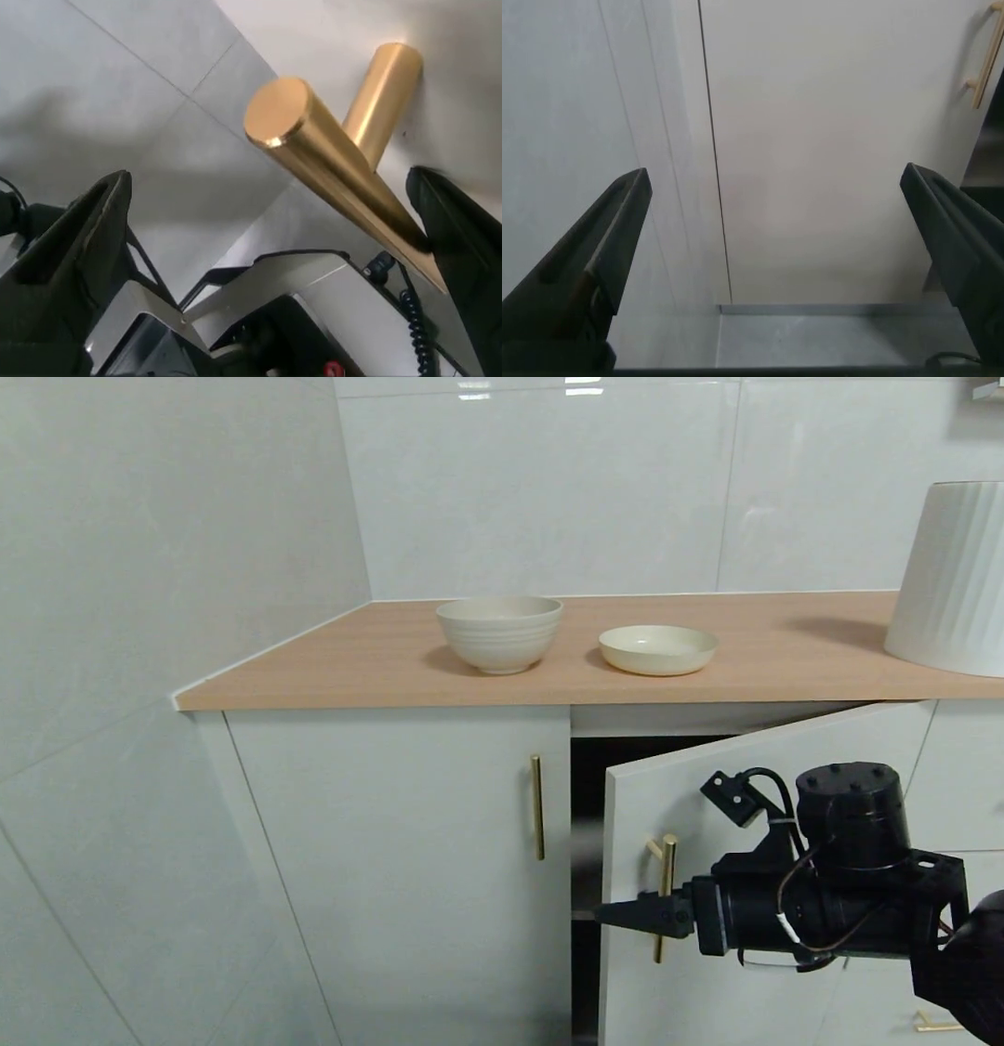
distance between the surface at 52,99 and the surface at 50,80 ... 32 mm
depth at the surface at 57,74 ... 546 mm
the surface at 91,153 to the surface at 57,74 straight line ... 150 mm
